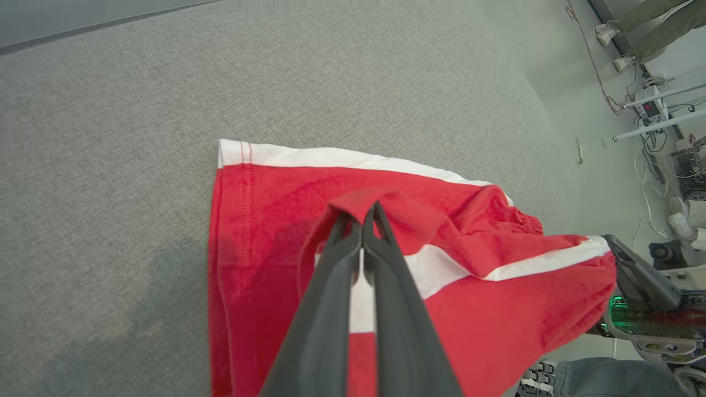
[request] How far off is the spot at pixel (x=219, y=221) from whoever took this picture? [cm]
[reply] 16.0cm
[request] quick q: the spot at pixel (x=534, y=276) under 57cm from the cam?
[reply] Yes
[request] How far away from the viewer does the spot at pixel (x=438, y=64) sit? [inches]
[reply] 12.4in
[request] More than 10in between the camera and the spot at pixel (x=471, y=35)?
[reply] Yes
